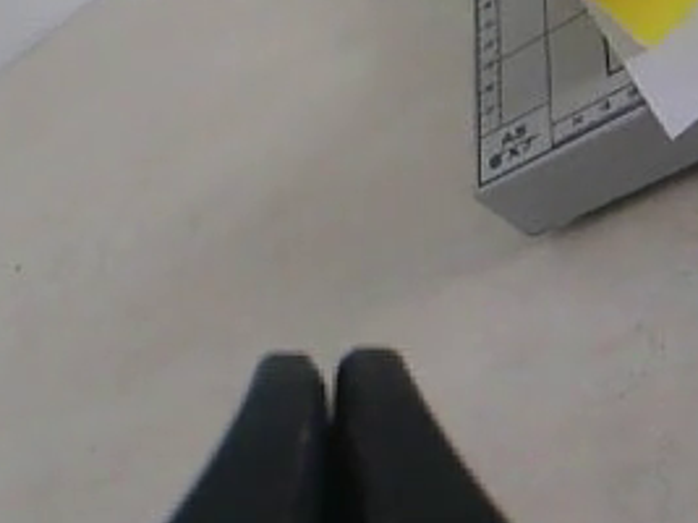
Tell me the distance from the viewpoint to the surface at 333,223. 54.4 cm
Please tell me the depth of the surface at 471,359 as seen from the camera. 44.6 cm
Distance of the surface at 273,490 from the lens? 9.3 cm
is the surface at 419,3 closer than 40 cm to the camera No
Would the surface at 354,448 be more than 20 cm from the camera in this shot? No
